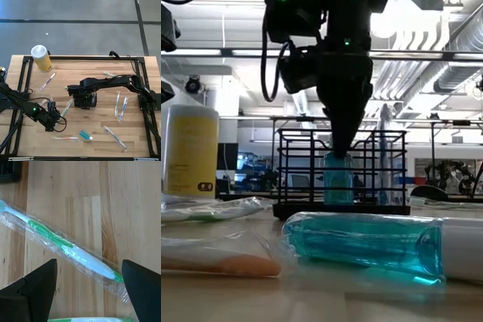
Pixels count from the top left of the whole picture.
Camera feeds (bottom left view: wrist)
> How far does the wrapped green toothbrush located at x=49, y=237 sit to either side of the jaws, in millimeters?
That's 40 millimeters to the left.
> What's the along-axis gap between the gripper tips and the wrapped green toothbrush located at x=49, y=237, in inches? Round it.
2 inches in the pointing direction.
